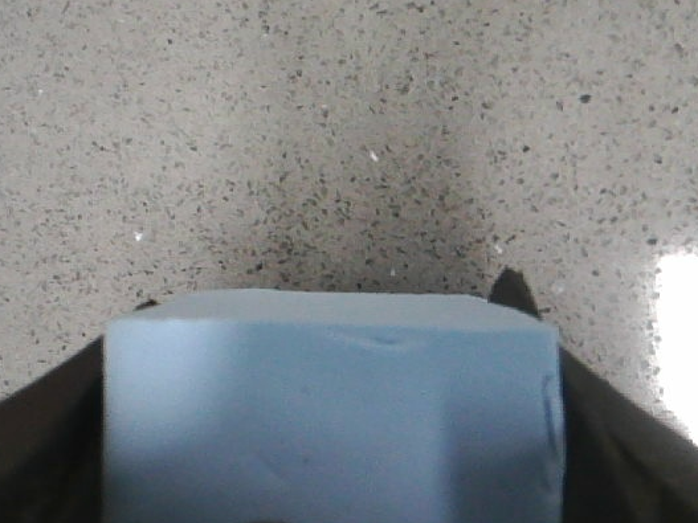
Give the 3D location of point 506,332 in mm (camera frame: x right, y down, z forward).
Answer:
(20, 9, 85)

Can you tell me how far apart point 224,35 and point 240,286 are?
95 mm

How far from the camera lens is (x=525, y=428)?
0.085m

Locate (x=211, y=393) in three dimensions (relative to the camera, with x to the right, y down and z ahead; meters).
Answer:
(-0.017, 0.017, 0.084)

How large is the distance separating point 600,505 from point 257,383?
0.044m

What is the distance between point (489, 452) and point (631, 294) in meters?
0.124

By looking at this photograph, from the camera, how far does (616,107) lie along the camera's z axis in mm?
196

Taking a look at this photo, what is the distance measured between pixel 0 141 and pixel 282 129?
12.4 cm

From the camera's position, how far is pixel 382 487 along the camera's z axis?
0.276 ft

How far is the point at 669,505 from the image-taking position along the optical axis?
70mm

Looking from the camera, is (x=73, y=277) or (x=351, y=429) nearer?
(x=351, y=429)

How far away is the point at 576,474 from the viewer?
0.289 ft

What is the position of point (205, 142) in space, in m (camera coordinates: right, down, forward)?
(-0.053, -0.044, 0.236)

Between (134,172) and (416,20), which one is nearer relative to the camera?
(416,20)

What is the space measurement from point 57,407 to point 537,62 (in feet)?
0.576

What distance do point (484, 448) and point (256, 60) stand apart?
185 millimetres

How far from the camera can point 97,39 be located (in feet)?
0.838

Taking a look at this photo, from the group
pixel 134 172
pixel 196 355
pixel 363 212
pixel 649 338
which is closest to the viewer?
pixel 196 355

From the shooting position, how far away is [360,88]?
0.723 feet

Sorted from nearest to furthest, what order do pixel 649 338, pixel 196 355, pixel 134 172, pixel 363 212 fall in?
pixel 196 355
pixel 649 338
pixel 363 212
pixel 134 172

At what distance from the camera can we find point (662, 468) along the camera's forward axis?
74 mm

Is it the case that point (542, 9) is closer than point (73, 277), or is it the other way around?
point (542, 9)

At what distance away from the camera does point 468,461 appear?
0.278ft
